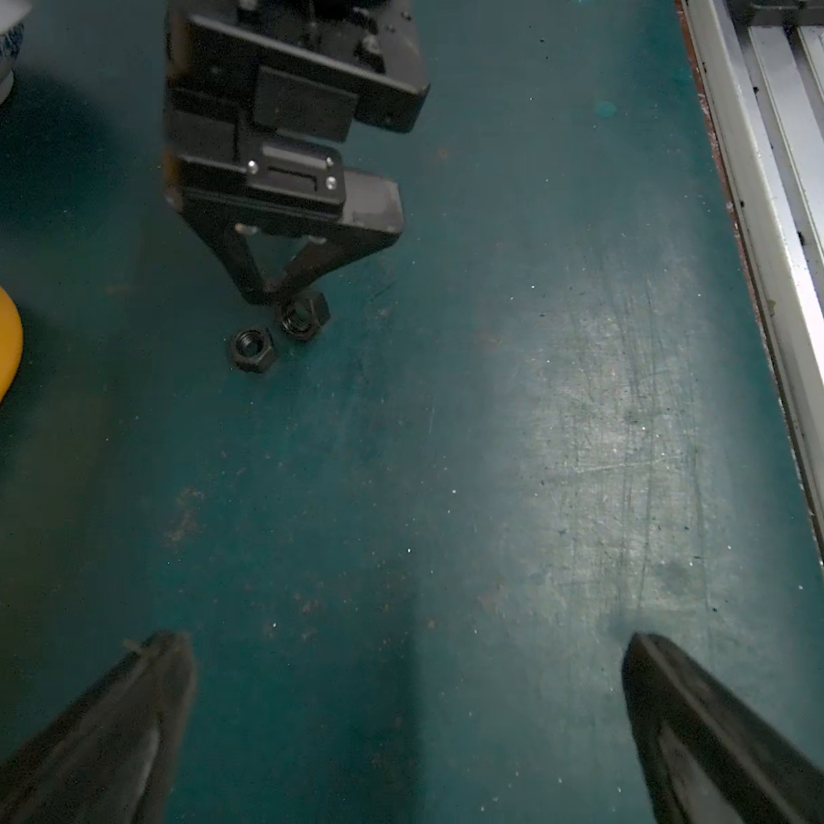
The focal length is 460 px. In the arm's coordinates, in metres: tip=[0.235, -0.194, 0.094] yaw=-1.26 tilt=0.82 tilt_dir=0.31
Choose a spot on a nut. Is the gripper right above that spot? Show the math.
Nut: at (253, 353)
Spot straight below the gripper: (409, 625)
Offset right in the image ~ -0.070 m
Offset up in the image ~ 0.105 m
Image right, in the arm's axes = (cos(yaw), sin(yaw)) = (cos(-1.26), sin(-1.26)) = (0.306, -0.952)
Image up, in the arm's axes = (-sin(yaw), cos(yaw)) = (0.952, 0.306)
Move = offset right * image right + offset up * image up = -0.070 * (0.306, -0.952) + 0.105 * (0.952, 0.306) = (0.079, 0.099) m
Goal = tip + move = (0.235, -0.194) + (0.079, 0.099) = (0.314, -0.095) m
Distance to move = sqrt(0.079**2 + 0.099**2) = 0.127 m
Lined up (within 0.02 m)? 0.127 >= 0.02, so no
